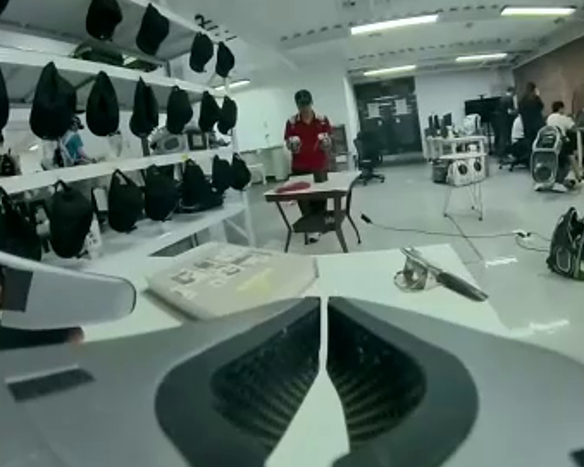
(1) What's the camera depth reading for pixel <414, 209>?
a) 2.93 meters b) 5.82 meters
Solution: a
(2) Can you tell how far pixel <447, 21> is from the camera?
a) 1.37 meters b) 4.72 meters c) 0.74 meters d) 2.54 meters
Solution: d
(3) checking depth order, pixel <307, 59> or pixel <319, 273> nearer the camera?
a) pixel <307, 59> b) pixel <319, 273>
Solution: b
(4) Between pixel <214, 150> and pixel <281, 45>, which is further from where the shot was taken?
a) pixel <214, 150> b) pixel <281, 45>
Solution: b
